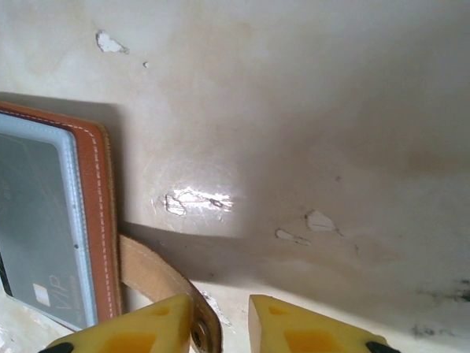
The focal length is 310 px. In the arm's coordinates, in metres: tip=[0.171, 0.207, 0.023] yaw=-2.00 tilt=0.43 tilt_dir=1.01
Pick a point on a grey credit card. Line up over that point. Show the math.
Grey credit card: pixel (26, 163)
Where the gripper would land: (220, 309)
Error right in the picture ≈ -0.079 m
Error up in the picture ≈ 0.035 m
Picture right, in the arm's axes = (cos(yaw), sin(yaw)) = (cos(-2.00), sin(-2.00)) = (-0.416, -0.909)
Picture up, in the arm's axes = (-sin(yaw), cos(yaw)) = (0.909, -0.416)
Move = error right × picture right + error up × picture up = -0.079 × (-0.416, -0.909) + 0.035 × (0.909, -0.416) = (0.065, 0.057) m
New position = tip + move = (0.171, 0.207) + (0.065, 0.057) = (0.236, 0.264) m
Distance to move = √(0.065² + 0.057²) = 0.086 m
Already lined up (within 0.02 m)? 0.086 ≥ 0.02, so no
